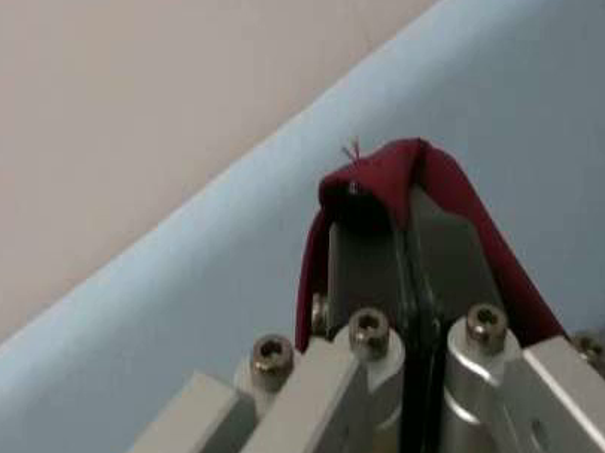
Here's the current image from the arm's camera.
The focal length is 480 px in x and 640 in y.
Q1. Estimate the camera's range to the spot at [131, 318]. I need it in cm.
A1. 60.1 cm

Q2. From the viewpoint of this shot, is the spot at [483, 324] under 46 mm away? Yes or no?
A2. no

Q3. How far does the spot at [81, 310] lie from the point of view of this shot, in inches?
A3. 25.0 in

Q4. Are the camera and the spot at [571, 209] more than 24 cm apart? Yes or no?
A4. yes

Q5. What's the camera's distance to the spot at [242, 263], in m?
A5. 0.580 m

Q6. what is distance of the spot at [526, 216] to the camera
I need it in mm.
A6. 566 mm

